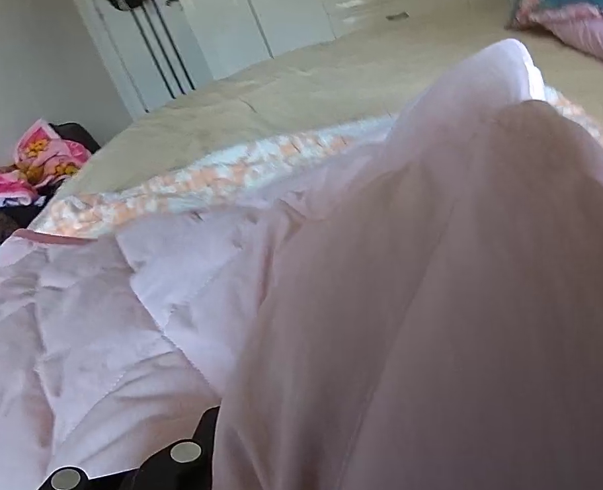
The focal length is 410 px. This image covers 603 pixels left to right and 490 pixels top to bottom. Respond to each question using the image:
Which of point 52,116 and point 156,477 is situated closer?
point 156,477

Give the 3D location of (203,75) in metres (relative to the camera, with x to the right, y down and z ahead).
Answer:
(-0.770, -1.329, 2.915)

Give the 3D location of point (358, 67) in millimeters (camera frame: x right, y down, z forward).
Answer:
(130, -431, 912)

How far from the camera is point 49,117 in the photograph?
2234mm

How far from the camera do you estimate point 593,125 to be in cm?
38.1

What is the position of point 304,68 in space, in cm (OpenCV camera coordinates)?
(0.3, -51.9, 111.4)

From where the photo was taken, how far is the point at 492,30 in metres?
0.955

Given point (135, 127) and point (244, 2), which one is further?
point (244, 2)

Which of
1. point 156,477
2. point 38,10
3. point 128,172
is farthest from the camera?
point 38,10

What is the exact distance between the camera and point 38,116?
2125 mm

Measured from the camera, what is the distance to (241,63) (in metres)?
2.377

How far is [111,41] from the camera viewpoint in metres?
2.774

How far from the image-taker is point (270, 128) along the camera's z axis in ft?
2.366

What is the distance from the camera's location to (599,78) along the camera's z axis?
504 mm

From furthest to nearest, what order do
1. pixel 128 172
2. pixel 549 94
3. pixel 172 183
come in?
pixel 128 172
pixel 172 183
pixel 549 94

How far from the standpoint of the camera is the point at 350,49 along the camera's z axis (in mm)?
1161

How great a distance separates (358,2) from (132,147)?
175.5cm

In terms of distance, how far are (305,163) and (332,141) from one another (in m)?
0.047

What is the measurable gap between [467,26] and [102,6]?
289.2cm

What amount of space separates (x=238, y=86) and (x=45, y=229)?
2.545 ft

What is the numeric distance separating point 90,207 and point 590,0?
3.320 feet

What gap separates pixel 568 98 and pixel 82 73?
10.481 ft

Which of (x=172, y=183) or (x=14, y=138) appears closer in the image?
(x=172, y=183)
